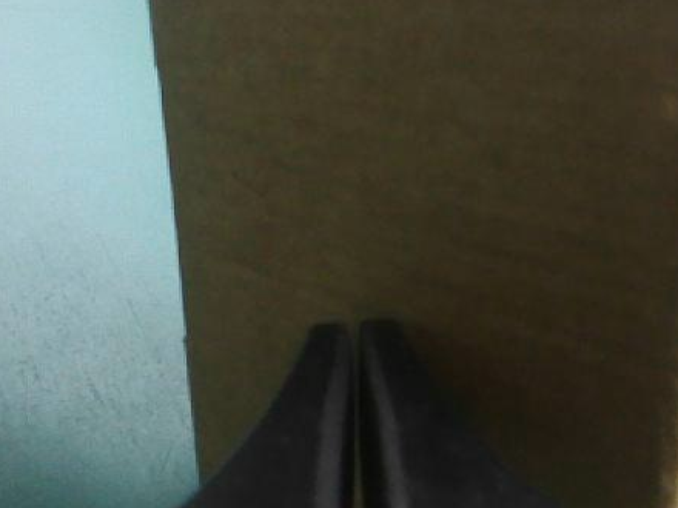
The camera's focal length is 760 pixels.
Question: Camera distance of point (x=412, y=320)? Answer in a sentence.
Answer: The depth of point (x=412, y=320) is 0.120 m.

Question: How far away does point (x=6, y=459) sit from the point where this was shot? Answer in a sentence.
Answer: In this image, the depth of point (x=6, y=459) is roughly 0.453 m.

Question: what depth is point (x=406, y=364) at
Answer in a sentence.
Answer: Point (x=406, y=364) lies at roughly 0.102 m from the camera.

